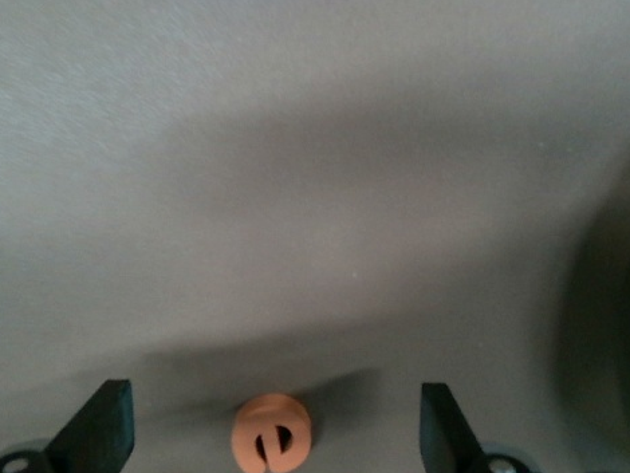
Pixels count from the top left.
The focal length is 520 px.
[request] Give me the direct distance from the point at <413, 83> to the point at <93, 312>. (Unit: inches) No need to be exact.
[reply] around 5 inches
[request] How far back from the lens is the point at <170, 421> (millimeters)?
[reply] around 173 millimeters
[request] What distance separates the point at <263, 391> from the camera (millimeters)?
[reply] around 172 millimeters
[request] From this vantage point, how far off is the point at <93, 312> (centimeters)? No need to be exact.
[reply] around 16 centimeters
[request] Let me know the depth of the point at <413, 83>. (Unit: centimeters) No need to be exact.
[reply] around 15 centimeters
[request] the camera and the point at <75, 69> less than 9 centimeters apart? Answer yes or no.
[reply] no
